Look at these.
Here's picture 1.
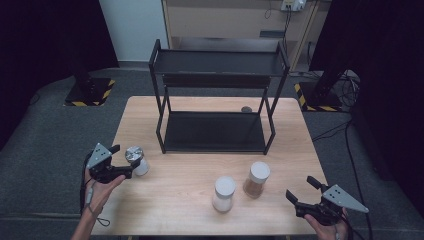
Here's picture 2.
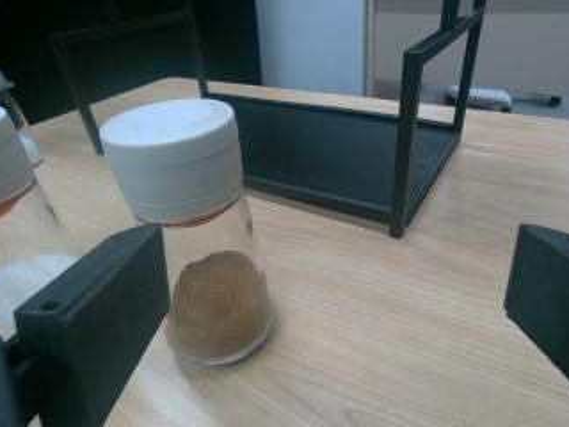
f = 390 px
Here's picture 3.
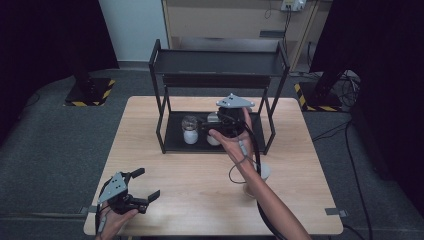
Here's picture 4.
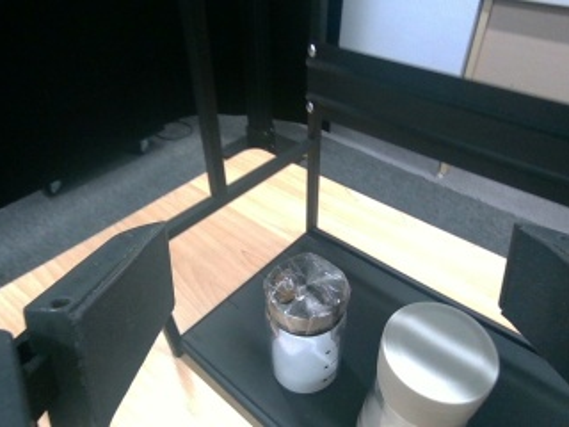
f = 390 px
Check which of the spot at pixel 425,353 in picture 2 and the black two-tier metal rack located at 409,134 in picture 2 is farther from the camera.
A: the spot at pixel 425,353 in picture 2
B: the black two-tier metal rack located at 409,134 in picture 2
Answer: B
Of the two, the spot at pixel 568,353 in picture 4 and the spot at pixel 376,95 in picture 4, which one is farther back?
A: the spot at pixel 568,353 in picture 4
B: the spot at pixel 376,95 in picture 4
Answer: B
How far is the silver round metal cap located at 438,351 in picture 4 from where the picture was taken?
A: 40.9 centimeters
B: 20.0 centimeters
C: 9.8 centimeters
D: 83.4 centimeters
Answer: B
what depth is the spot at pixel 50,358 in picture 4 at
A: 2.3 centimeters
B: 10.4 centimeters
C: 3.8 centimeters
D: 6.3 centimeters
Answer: D
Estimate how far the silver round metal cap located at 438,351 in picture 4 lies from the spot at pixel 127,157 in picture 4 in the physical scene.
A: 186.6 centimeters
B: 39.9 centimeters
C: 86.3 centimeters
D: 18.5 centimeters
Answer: A
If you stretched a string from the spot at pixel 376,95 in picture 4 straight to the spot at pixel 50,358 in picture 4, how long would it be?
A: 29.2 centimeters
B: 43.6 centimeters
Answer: A
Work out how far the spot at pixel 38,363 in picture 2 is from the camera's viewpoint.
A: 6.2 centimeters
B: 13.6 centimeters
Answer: A
